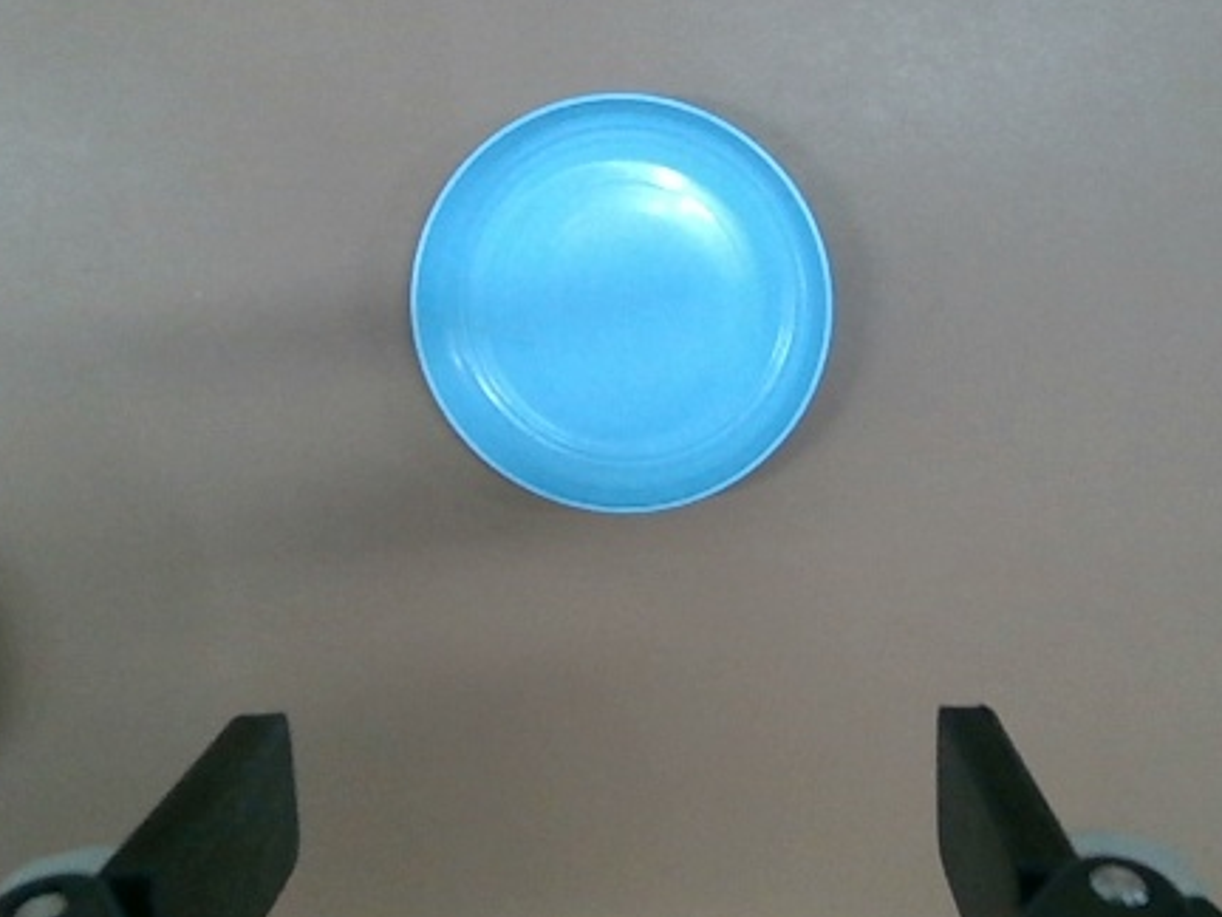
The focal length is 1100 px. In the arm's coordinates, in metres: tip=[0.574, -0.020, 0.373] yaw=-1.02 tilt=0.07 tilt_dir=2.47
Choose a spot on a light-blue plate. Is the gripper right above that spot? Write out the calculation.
Light-blue plate: pixel (620, 281)
Spot straight below the gripper: (710, 346)
Gap right in the image: about -0.043 m
Gap up in the image: about 0.032 m
Image right, in the arm's axes = (cos(yaw), sin(yaw)) = (cos(-1.02), sin(-1.02)) = (0.523, -0.852)
Image up, in the arm's axes = (-sin(yaw), cos(yaw)) = (0.852, 0.523)
Move = gap right * image right + gap up * image up = -0.043 * (0.523, -0.852) + 0.032 * (0.852, 0.523) = (0.005, 0.053) m
New position = tip + move = (0.574, -0.020) + (0.005, 0.053) = (0.579, 0.033) m
Distance to move = sqrt(0.005^2 + 0.053^2) = 0.053 m
Lined up (within 0.02 m)? 0.053 >= 0.02, so no
